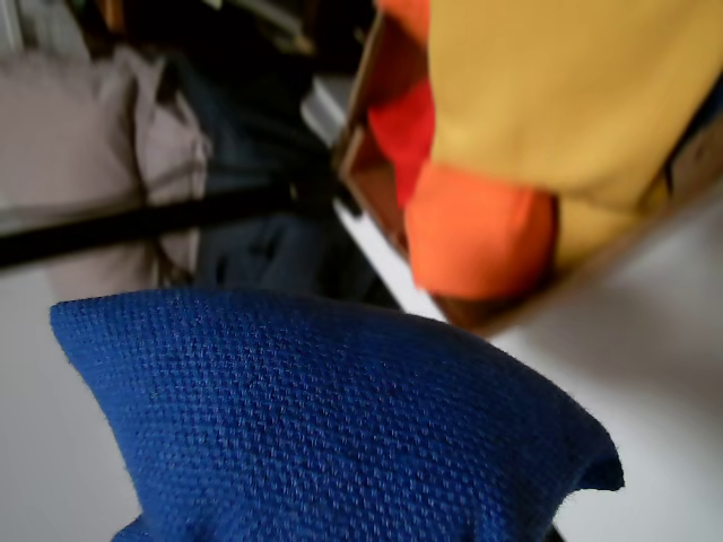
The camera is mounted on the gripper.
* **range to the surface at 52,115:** 77.6 cm
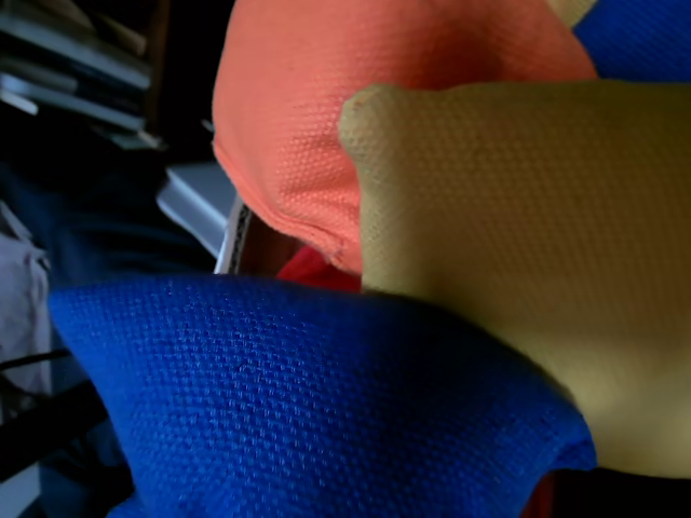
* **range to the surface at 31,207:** 63.2 cm
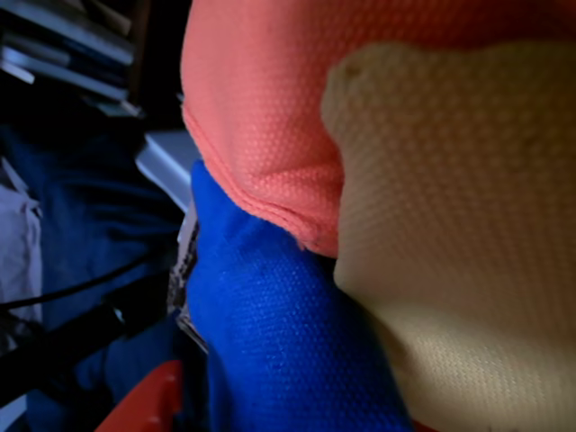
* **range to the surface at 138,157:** 66.6 cm
